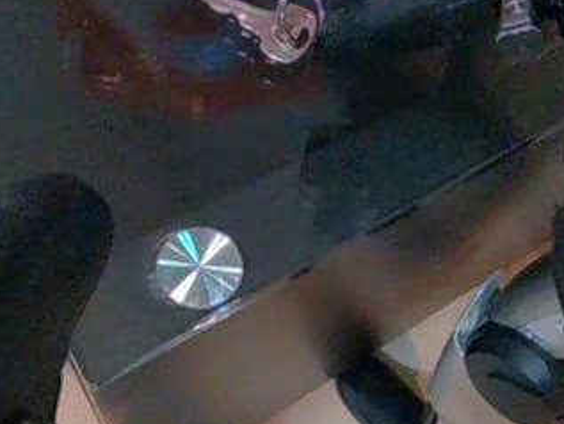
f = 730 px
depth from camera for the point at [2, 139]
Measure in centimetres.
26.2 cm from the camera.
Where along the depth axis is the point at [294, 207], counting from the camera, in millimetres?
Looks like 261 mm.
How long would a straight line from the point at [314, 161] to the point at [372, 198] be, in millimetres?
Looks like 26 mm.
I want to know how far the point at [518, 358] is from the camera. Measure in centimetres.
Roughly 43.1 cm from the viewpoint.
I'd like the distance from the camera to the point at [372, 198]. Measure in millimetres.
268 mm or so.
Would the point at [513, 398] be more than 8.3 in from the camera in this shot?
Yes
